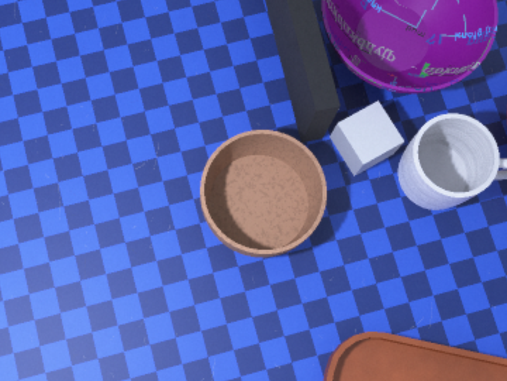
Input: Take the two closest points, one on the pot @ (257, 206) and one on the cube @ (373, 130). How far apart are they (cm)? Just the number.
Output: 4.3
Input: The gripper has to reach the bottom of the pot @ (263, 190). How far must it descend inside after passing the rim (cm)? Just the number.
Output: 5.9
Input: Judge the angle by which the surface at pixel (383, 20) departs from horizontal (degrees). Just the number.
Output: 0
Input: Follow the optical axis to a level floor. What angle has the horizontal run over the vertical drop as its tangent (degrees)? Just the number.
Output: 14
